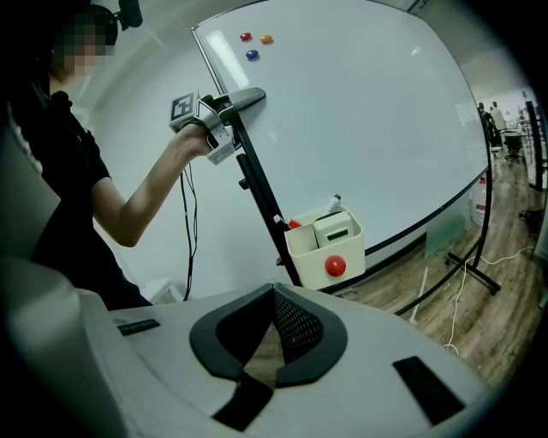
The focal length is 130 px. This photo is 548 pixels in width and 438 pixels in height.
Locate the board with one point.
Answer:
(369, 127)

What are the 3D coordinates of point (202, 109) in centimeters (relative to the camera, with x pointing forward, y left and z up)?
(18.1, 13.4, 19.9)

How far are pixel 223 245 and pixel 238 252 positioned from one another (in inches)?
5.30

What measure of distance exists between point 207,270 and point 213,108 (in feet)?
3.823

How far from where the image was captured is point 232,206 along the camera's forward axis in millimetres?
913

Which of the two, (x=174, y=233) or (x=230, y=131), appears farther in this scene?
(x=174, y=233)

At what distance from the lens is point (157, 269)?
98.4 centimetres

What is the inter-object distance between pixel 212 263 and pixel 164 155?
3.315 feet

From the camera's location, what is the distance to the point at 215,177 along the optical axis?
870 mm

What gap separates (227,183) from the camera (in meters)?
0.879

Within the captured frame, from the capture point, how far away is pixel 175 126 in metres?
0.183

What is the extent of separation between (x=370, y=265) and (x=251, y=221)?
1104 millimetres

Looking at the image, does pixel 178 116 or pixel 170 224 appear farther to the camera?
pixel 170 224

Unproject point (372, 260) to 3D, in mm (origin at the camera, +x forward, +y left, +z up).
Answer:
(958, -872, -387)

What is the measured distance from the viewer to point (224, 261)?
1003 millimetres

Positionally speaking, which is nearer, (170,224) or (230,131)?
(230,131)

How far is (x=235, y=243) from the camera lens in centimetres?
97.2

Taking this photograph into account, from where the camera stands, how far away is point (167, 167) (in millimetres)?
195
